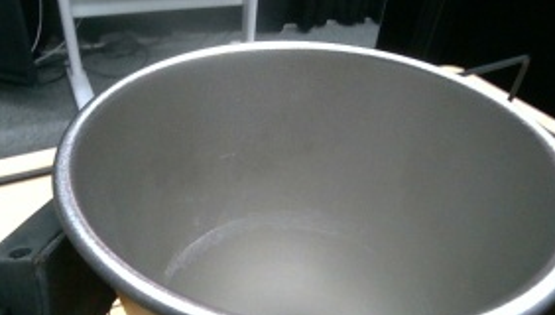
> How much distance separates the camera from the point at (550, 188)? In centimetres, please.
Somewhere near 6.3 centimetres.
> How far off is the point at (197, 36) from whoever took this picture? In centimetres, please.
Somewhere near 206.3 centimetres.
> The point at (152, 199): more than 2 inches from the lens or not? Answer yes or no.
yes
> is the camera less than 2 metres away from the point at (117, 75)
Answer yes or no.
yes
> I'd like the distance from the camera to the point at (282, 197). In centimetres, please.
Approximately 12.2 centimetres.
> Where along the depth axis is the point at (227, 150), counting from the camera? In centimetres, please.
Estimated at 10.3 centimetres.
